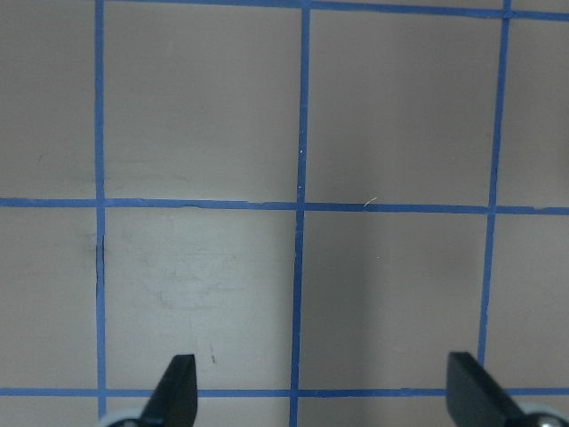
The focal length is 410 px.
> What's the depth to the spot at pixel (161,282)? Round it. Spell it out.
fifty-one centimetres
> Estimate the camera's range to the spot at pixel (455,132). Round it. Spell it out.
fifty-one centimetres
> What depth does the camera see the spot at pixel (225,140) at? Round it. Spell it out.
fifty centimetres
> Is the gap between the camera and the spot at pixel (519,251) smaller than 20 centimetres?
no
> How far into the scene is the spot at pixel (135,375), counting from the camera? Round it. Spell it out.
fifty-two centimetres
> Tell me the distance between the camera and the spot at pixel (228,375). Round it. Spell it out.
fifty-two centimetres
